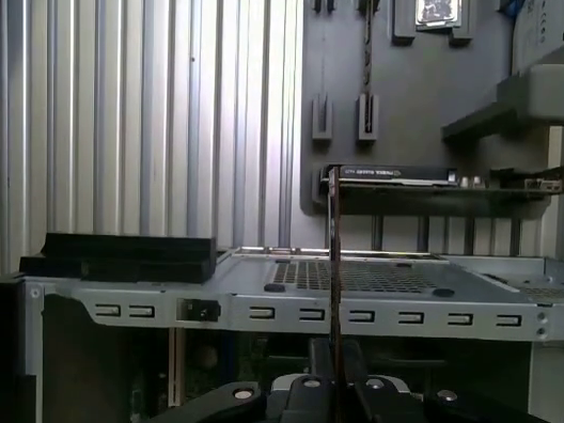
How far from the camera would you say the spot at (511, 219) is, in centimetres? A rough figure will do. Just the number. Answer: 35
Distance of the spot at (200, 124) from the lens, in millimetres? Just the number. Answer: 353
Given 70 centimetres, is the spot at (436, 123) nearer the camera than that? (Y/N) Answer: Y.
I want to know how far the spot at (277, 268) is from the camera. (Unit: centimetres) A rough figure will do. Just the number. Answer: 26
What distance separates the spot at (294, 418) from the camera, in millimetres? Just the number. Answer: 93
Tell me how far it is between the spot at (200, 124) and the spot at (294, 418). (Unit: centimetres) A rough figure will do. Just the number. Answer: 29
